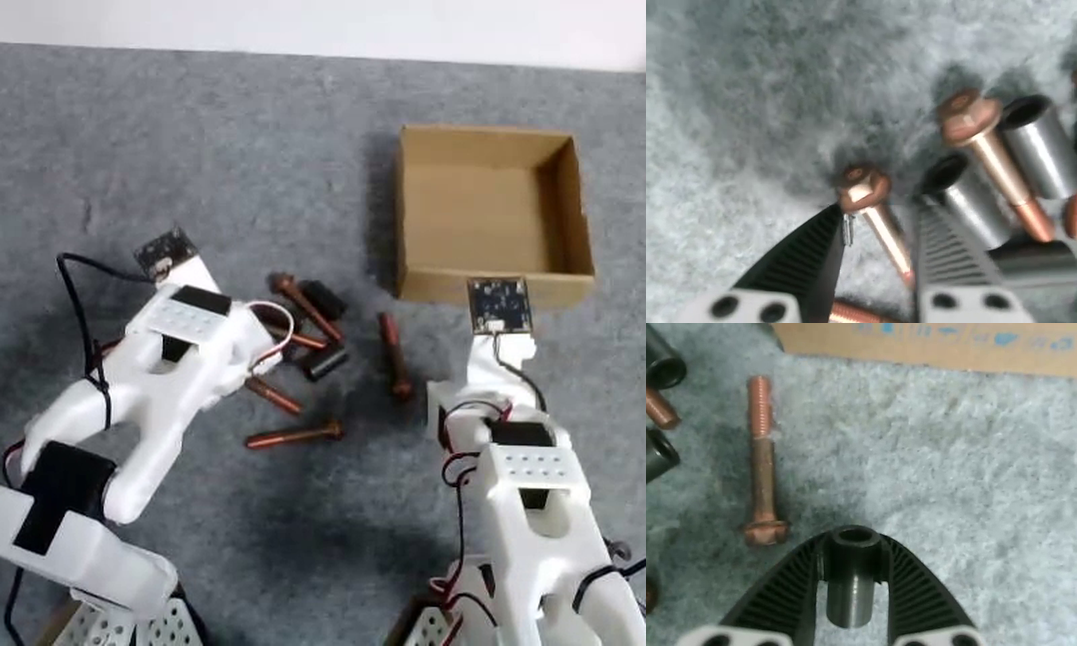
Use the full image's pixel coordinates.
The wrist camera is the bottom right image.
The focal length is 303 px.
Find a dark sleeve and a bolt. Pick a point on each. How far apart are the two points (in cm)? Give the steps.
Dark sleeve: pixel (849, 581), depth ≈ 10.7 cm
Bolt: pixel (764, 467), depth ≈ 12.9 cm
Offset in the image plane ≈ 5.6 cm
Depth offset = 12.9 - 10.7 = 2.2 cm
Distance = sqrt(offset in the image plane^2 + depth offset^2) = sqrt(5.6^2 + 2.2^2) = 6.0 cm
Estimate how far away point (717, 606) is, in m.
0.129
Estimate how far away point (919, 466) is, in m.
0.136
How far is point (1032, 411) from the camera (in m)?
0.140
